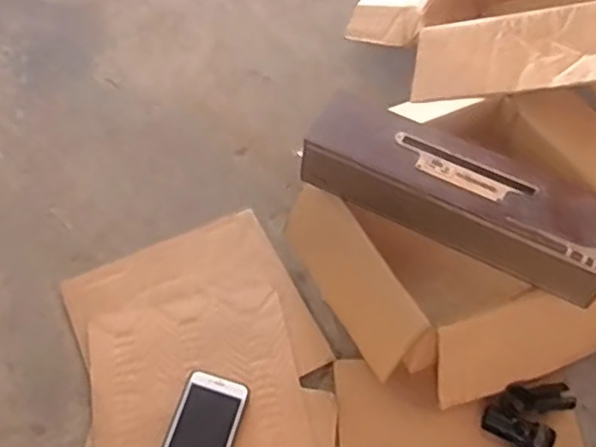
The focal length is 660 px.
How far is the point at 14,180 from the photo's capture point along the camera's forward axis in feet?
3.30

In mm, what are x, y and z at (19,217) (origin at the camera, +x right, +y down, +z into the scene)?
(-422, -9, 974)

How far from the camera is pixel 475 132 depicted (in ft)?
3.32

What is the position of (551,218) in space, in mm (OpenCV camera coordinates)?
(289, -8, 778)

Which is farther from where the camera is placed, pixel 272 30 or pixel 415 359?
pixel 272 30

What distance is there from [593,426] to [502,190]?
0.33 meters

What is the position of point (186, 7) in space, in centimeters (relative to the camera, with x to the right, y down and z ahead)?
(-22.1, -42.8, 126.2)

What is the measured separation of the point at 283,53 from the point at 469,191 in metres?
0.55

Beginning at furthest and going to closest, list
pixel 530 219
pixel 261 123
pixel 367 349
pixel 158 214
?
1. pixel 261 123
2. pixel 158 214
3. pixel 367 349
4. pixel 530 219

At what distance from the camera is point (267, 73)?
1.18 metres

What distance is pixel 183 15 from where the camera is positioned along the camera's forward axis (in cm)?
125.2

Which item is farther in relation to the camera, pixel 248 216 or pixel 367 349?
pixel 248 216

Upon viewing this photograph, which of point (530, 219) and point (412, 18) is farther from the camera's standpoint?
point (412, 18)

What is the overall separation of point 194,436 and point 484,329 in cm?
36.7

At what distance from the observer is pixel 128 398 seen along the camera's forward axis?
83.5cm

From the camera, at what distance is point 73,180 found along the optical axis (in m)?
1.02

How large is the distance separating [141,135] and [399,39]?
480 millimetres

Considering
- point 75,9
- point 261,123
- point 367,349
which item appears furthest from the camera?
point 75,9

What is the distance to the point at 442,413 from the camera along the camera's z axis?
84.8 cm

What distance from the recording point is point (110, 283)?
92.4 cm

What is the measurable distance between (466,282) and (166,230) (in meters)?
0.43

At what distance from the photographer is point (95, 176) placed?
102.8 centimetres

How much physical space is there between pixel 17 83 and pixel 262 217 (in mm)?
507
